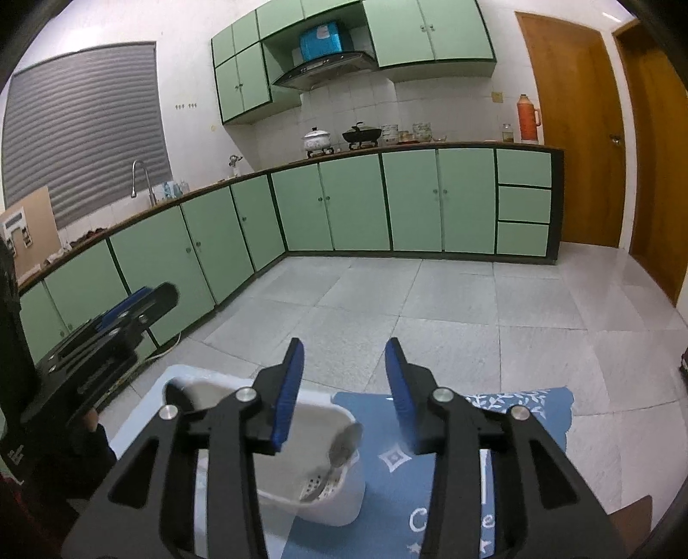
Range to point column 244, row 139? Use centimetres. 230.0
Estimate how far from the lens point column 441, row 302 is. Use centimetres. 130.4
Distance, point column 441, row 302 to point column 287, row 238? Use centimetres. 143.3
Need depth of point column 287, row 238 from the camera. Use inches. 87.4
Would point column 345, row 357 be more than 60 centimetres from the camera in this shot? Yes.
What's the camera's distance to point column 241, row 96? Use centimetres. 178.3
